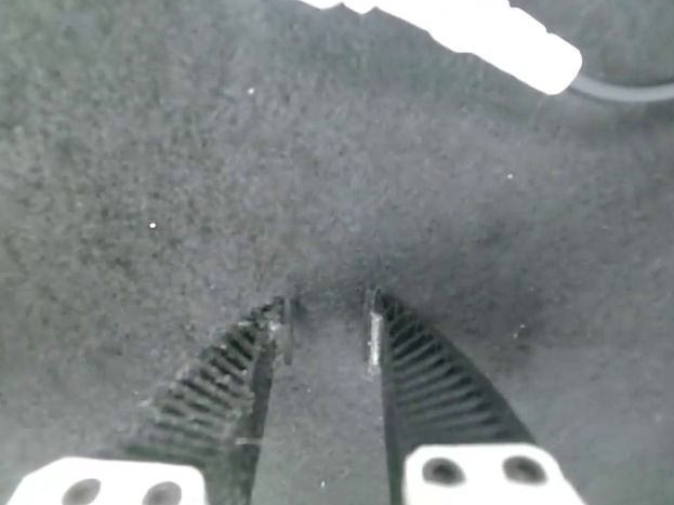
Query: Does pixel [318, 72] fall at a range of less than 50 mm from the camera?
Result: no
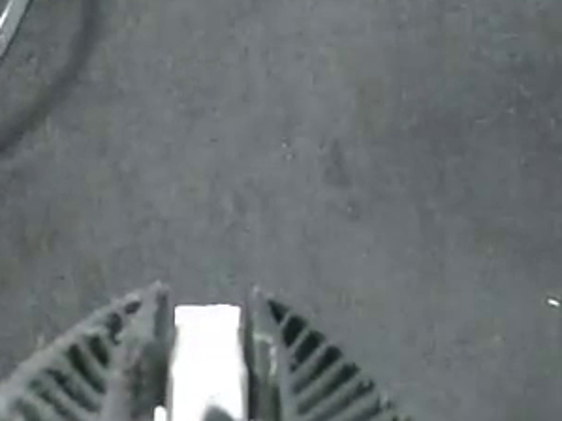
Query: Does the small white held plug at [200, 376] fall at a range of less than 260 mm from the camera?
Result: yes
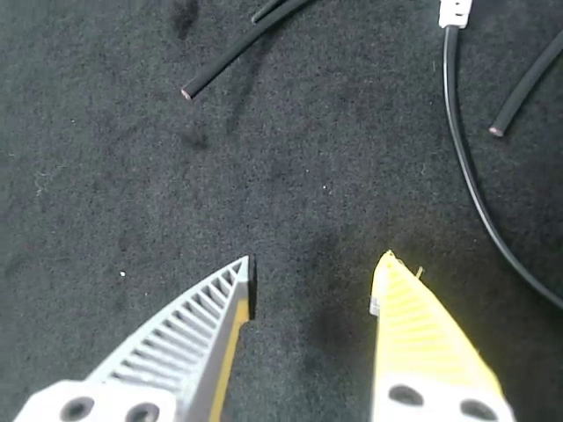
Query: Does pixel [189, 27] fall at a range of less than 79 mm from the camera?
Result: no
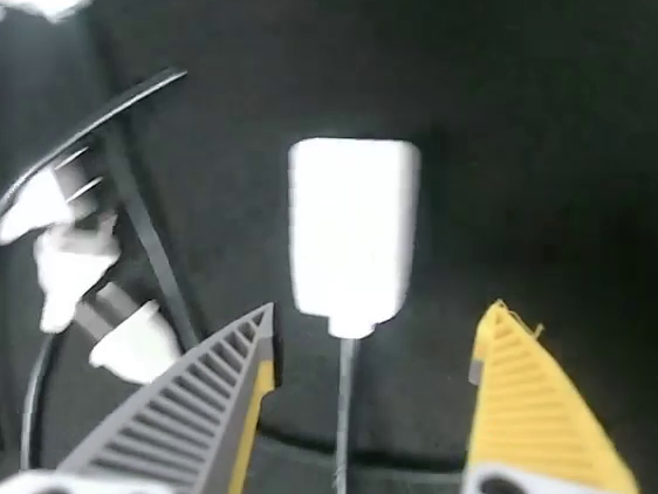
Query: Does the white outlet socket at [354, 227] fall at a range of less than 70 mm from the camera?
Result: no
